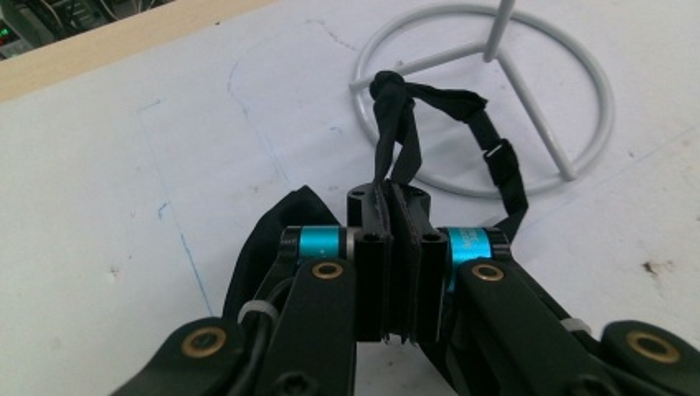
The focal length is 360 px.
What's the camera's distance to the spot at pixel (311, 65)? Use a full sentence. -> Seen from the camera, the spot at pixel (311, 65) lies at a depth of 21.3 centimetres.
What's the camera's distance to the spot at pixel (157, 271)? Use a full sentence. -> Seen from the camera, the spot at pixel (157, 271) lies at a depth of 15.9 centimetres.
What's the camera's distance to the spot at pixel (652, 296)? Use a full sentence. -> Seen from the camera, the spot at pixel (652, 296) lies at a depth of 14.7 centimetres.
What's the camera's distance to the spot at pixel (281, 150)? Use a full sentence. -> Seen from the camera, the spot at pixel (281, 150) lies at a depth of 18.6 centimetres.
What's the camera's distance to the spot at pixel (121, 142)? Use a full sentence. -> Seen from the camera, the spot at pixel (121, 142) lies at a depth of 19.2 centimetres.
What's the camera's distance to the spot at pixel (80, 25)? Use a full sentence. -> Seen from the camera, the spot at pixel (80, 25) lies at a depth of 109.2 centimetres.
